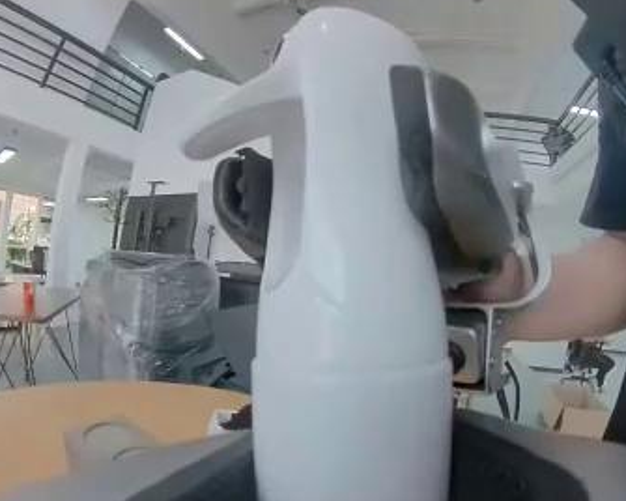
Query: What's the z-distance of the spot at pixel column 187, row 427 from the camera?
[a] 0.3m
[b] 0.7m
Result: b
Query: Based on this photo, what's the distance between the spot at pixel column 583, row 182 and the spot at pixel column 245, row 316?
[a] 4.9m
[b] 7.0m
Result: a
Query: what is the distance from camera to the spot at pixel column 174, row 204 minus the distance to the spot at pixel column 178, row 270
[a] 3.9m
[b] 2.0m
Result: b
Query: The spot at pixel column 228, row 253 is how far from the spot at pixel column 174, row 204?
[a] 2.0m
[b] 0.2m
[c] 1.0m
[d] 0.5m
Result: c
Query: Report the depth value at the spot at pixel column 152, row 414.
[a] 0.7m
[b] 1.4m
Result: a
